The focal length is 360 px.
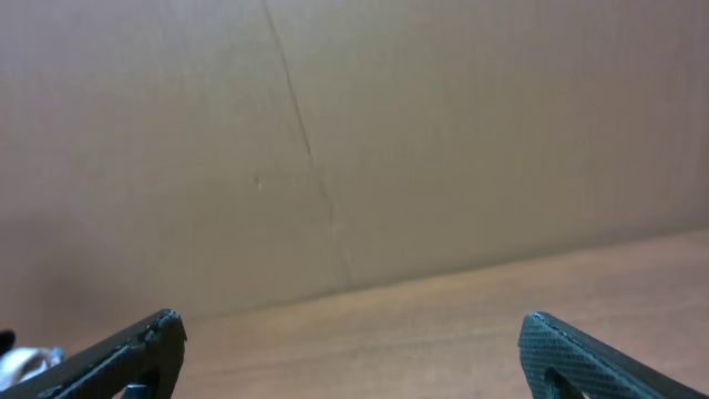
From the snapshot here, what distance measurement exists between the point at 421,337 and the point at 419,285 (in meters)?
0.137

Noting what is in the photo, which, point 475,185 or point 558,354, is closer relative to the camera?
point 558,354

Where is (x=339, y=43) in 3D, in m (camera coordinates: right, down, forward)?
(-0.017, -0.227, 0.528)

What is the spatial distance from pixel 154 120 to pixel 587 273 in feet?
2.370

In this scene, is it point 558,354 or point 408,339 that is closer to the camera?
point 558,354

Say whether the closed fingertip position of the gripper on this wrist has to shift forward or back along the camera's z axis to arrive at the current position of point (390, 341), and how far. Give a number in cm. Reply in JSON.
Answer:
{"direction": "forward", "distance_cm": 41.8}

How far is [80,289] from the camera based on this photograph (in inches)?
28.10

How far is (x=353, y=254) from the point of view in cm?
65.3

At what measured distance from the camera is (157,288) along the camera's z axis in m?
0.700

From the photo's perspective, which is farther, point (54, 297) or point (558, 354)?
point (54, 297)

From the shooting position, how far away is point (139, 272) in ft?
2.255

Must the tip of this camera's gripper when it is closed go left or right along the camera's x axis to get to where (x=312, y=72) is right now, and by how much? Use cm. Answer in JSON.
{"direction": "left", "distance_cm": 5.8}

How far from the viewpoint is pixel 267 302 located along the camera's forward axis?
0.698 metres

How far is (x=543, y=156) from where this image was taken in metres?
0.574

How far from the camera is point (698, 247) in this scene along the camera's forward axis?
0.533 meters

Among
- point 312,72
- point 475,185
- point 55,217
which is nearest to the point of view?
point 312,72

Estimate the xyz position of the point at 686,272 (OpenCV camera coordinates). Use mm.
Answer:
(460, 102, 489)

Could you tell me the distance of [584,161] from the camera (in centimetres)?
57.4

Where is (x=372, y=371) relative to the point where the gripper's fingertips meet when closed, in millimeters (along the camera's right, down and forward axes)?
(28, 193, 374)

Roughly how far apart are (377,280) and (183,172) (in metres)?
0.393

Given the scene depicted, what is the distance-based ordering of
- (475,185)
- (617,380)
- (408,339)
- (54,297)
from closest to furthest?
(617,380) → (408,339) → (475,185) → (54,297)

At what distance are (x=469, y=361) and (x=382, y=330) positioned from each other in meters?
0.140

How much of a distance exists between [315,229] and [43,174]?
1.591 feet

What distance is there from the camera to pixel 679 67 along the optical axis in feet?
1.696

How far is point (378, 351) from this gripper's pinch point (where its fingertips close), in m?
0.447

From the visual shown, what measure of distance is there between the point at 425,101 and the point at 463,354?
36.2 centimetres

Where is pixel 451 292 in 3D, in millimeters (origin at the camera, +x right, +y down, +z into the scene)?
(164, 154, 588)
